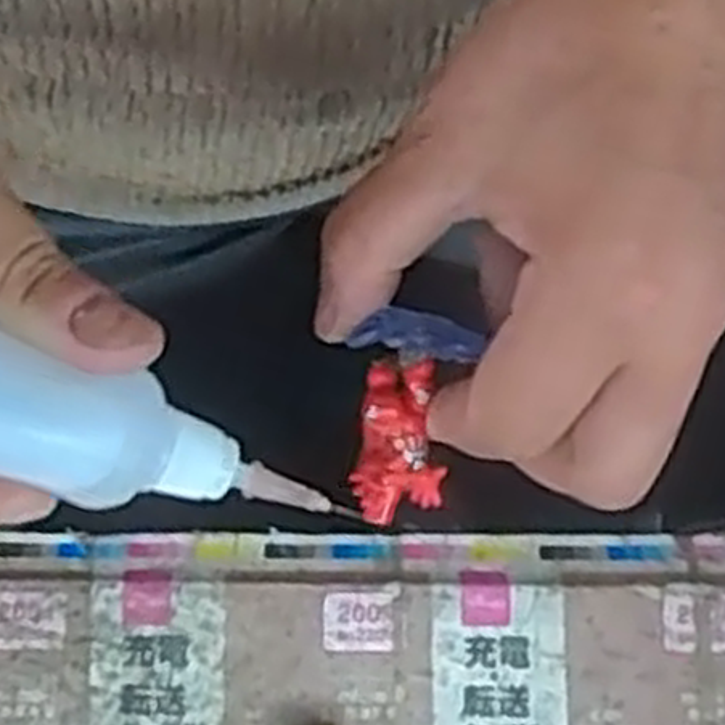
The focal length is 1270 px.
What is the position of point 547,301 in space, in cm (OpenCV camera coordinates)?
(3.8, -1.3, 26.6)

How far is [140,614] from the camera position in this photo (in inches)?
14.20

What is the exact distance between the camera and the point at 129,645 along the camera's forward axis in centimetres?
36.0

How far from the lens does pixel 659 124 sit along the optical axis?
26.5 centimetres

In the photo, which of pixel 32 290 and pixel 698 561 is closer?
pixel 32 290

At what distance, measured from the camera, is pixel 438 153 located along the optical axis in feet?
0.938

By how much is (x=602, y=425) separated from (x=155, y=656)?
15.3 cm

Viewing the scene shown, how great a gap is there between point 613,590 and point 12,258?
21.0 centimetres

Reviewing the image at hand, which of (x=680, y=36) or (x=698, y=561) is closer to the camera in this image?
(x=680, y=36)

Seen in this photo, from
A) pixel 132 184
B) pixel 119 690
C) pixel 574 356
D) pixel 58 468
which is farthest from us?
pixel 132 184

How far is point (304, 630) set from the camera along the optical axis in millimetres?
364

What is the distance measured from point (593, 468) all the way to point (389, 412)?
5.2 centimetres

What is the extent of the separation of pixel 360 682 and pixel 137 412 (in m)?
0.148

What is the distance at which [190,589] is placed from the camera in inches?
14.29

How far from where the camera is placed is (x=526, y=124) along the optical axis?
0.270 m

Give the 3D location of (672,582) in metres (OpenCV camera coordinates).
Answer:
(0.088, 0.063, 0.375)

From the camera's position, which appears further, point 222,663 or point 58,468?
point 222,663

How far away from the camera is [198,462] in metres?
0.259

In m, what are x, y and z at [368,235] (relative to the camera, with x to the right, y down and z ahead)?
(0.001, -0.029, 0.293)

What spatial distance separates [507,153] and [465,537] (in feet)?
0.466

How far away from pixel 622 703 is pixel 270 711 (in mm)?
99

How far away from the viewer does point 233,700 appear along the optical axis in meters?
0.360

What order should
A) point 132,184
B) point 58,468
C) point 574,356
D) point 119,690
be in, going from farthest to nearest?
point 132,184 → point 119,690 → point 574,356 → point 58,468
